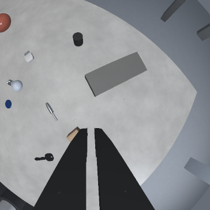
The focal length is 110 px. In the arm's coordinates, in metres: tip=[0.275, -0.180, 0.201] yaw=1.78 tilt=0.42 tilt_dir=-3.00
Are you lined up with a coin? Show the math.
Coin: at (8, 104)
Going straight down, the gripper lands at: (88, 115)
Gap right in the picture: about -0.183 m
Gap up in the picture: about 0.024 m
Picture right, in the arm's axes = (cos(yaw), sin(yaw)) = (cos(1.78), sin(1.78)) = (-0.208, 0.978)
Picture up, in the arm's axes = (-sin(yaw), cos(yaw)) = (-0.978, -0.208)
Move = gap right * picture right + gap up * picture up = -0.183 * (-0.208, 0.978) + 0.024 * (-0.978, -0.208) = (0.015, -0.184) m
Goal = tip + move = (0.275, -0.180) + (0.015, -0.184) = (0.290, -0.364) m
Distance to move = sqrt(0.015^2 + (-0.184)^2) = 0.185 m
Lined up (within 0.02 m)? 0.185 >= 0.02, so no
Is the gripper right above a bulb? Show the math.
Bulb: at (16, 85)
Going straight down, the gripper lands at: (88, 115)
Gap right in the picture: about -0.145 m
Gap up in the picture: about 0.062 m
Picture right, in the arm's axes = (cos(yaw), sin(yaw)) = (cos(1.78), sin(1.78)) = (-0.208, 0.978)
Picture up, in the arm's axes = (-sin(yaw), cos(yaw)) = (-0.978, -0.208)
Move = gap right * picture right + gap up * picture up = -0.145 * (-0.208, 0.978) + 0.062 * (-0.978, -0.208) = (-0.030, -0.155) m
Goal = tip + move = (0.275, -0.180) + (-0.030, -0.155) = (0.245, -0.335) m
Distance to move = sqrt((-0.030)^2 + (-0.155)^2) = 0.158 m
Lined up (within 0.02 m)? 0.158 >= 0.02, so no
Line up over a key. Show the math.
Key: at (46, 157)
Going straight down, the gripper lands at: (88, 115)
Gap right in the picture: about -0.094 m
Gap up in the picture: about -0.093 m
Picture right, in the arm's axes = (cos(yaw), sin(yaw)) = (cos(1.78), sin(1.78)) = (-0.208, 0.978)
Picture up, in the arm's axes = (-sin(yaw), cos(yaw)) = (-0.978, -0.208)
Move = gap right * picture right + gap up * picture up = -0.094 * (-0.208, 0.978) + (-0.093) * (-0.978, -0.208) = (0.111, -0.073) m
Goal = tip + move = (0.275, -0.180) + (0.111, -0.073) = (0.386, -0.253) m
Distance to move = sqrt(0.111^2 + (-0.073)^2) = 0.133 m
Lined up before moving (within 0.02 m)? 0.133 >= 0.02, so no
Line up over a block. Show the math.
Block: at (114, 73)
Going straight down, the gripper lands at: (88, 115)
Gap right in the picture: about 0.048 m
Gap up in the picture: about 0.076 m
Picture right, in the arm's axes = (cos(yaw), sin(yaw)) = (cos(1.78), sin(1.78)) = (-0.208, 0.978)
Picture up, in the arm's axes = (-sin(yaw), cos(yaw)) = (-0.978, -0.208)
Move = gap right * picture right + gap up * picture up = 0.048 * (-0.208, 0.978) + 0.076 * (-0.978, -0.208) = (-0.084, 0.031) m
Goal = tip + move = (0.275, -0.180) + (-0.084, 0.031) = (0.191, -0.149) m
Distance to move = sqrt((-0.084)^2 + 0.031^2) = 0.090 m
Lined up before moving (within 0.02 m)? 0.090 >= 0.02, so no
